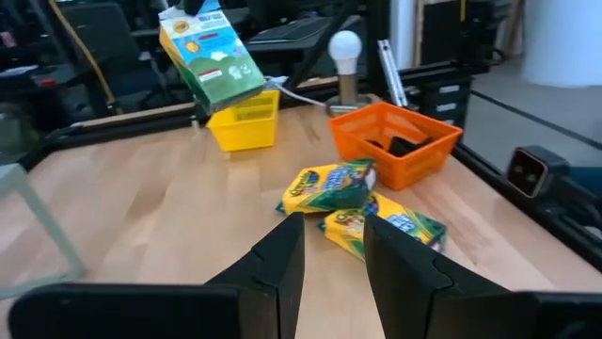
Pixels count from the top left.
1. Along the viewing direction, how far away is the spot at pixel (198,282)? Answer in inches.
11.7
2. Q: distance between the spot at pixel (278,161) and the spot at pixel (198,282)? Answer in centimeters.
23.9
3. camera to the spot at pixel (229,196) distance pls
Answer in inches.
16.7
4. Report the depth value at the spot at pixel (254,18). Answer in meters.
1.165
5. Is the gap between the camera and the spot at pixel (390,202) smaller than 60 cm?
Yes.
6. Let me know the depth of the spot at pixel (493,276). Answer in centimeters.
26.5
